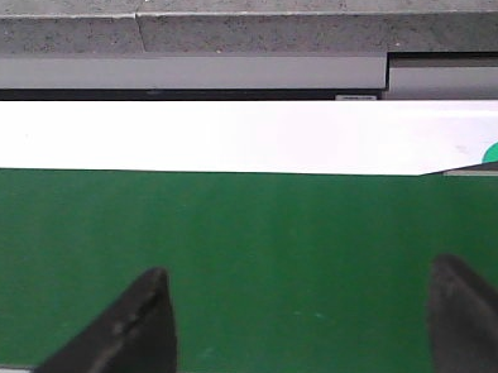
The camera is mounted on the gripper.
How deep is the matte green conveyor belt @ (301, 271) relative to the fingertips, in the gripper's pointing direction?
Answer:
20 centimetres
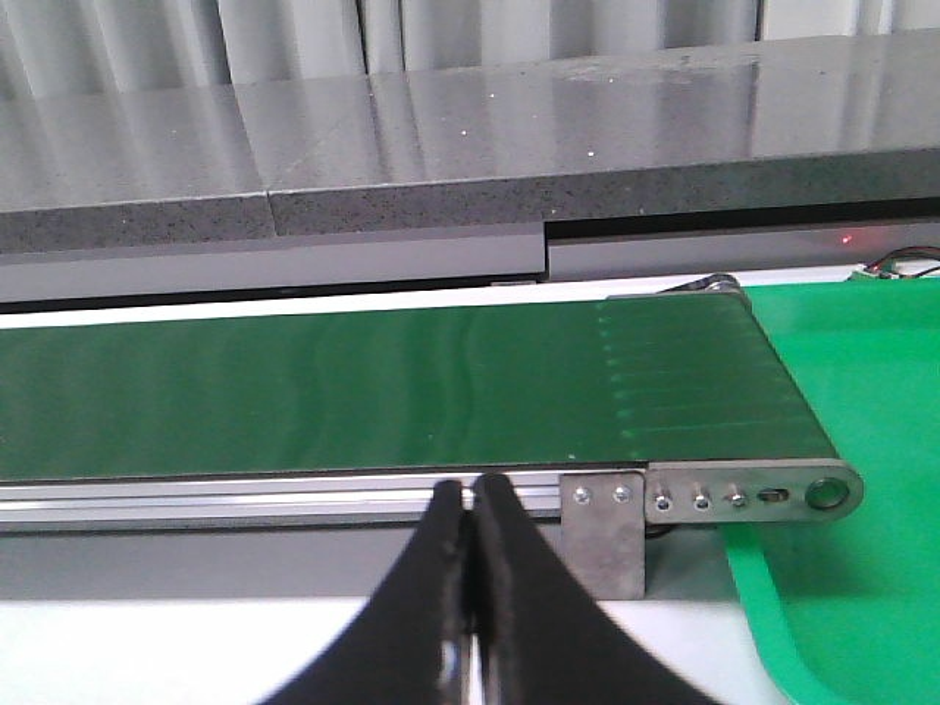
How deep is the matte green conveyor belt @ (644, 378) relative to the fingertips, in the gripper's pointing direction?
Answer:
22 centimetres
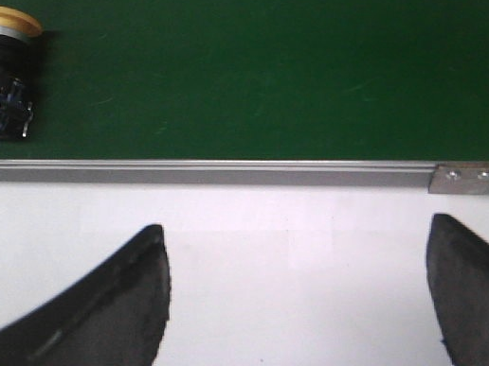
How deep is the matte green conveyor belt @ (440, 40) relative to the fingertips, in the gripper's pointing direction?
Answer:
17 centimetres
